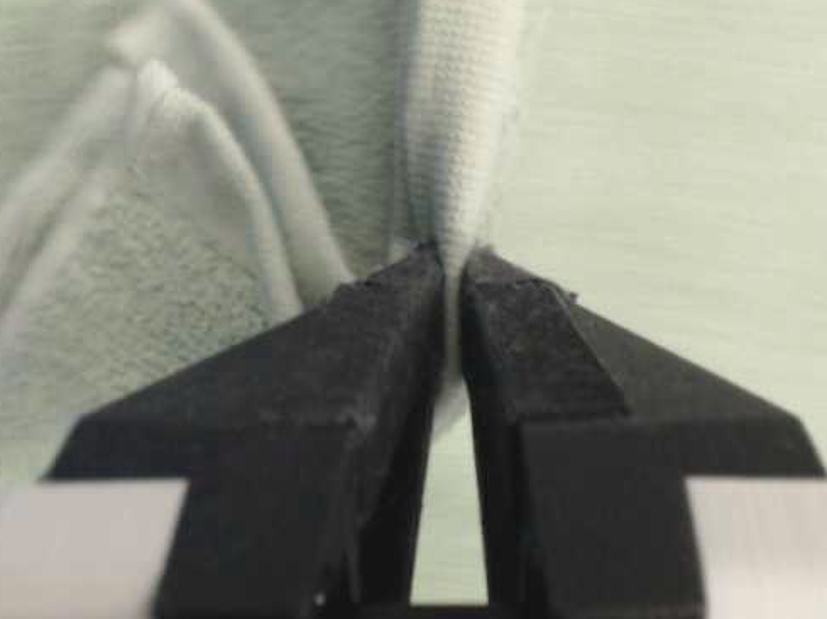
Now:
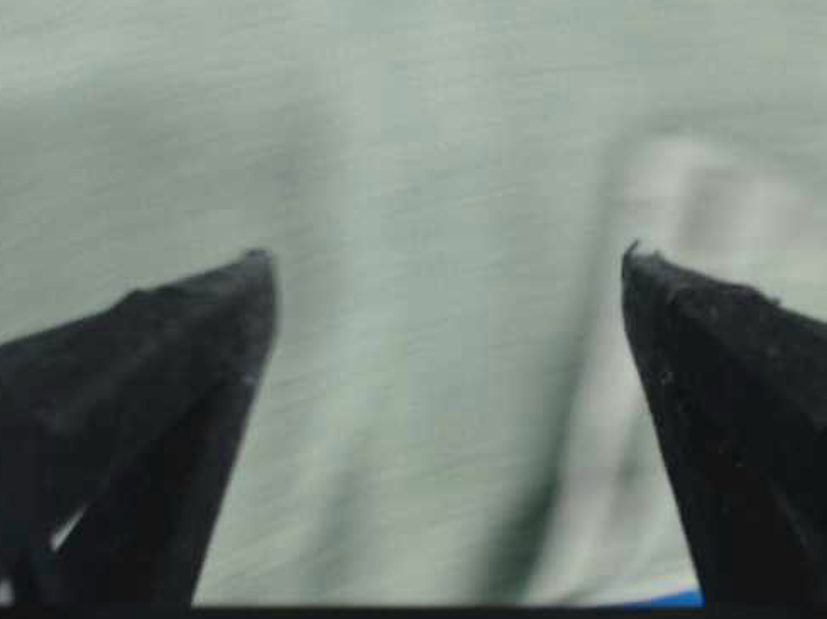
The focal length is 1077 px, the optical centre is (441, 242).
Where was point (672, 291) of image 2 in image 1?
on the gripper
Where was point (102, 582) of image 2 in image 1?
on the gripper
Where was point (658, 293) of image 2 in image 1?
on the gripper
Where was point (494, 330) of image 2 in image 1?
out of view
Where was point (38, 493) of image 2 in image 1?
on the gripper
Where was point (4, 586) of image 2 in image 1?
on the gripper
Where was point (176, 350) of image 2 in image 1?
on the gripper
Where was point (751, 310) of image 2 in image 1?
on the gripper
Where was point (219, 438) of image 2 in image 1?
on the gripper
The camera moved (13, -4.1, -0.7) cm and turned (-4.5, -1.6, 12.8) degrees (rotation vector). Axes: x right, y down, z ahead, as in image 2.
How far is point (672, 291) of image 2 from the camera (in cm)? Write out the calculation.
In image 1: it moves with the camera, so can't triangulate
Depth by eye ~ 13.8 cm
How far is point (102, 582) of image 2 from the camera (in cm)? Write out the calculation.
In image 1: it moves with the camera, so can't triangulate
Depth by eye ~ 12.4 cm
